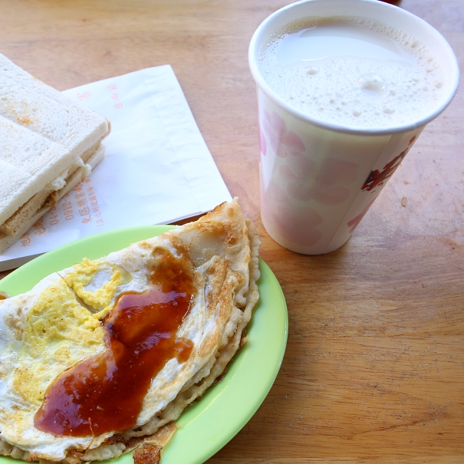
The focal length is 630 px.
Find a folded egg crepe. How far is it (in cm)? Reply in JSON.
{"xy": [93, 351], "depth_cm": 28.7}
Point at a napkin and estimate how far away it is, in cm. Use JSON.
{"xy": [97, 203], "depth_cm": 37.6}
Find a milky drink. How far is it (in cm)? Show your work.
Location: (353, 72)
Opposite edges: (259, 55), (440, 89)
Size in pixels = sqrt((440 - 259)^2 + (89 - 55)^2) = 184 px
Physical size: about 8.1 cm
Depth = focal length * physical size / size in pixels = 630 * 8.1 / 184 = 27.7 cm
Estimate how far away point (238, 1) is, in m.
0.462
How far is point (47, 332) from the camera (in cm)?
29.1
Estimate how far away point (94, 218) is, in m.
0.369
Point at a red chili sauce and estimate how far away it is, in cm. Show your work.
Location: (123, 357)
Opposite edges: (65, 434), (189, 262)
Size in pixels = sqrt((189 - 65)^2 + (434 - 262)^2) = 212 px
Physical size: about 9.6 cm
Depth = focal length * physical size / size in pixels = 630 * 9.6 / 212 = 28.5 cm
